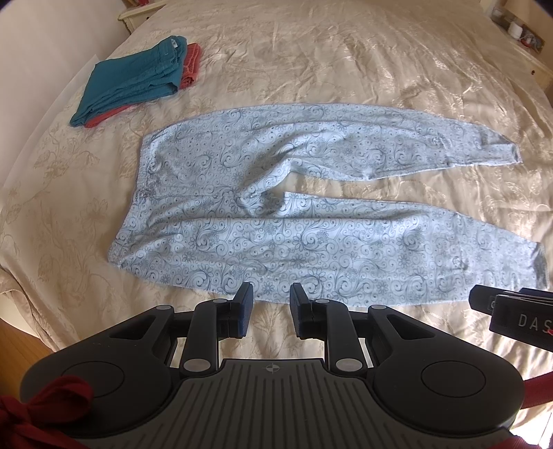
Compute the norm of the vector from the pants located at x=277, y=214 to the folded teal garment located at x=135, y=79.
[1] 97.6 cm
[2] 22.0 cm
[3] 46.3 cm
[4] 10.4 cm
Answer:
[3] 46.3 cm
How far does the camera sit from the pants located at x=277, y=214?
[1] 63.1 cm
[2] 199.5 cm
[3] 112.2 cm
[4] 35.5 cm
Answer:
[4] 35.5 cm
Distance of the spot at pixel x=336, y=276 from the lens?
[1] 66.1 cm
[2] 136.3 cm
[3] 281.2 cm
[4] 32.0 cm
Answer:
[4] 32.0 cm
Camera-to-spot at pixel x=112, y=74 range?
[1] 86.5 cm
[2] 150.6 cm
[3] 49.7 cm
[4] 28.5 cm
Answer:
[3] 49.7 cm
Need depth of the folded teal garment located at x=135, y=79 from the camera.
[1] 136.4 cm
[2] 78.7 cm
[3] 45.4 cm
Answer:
[3] 45.4 cm
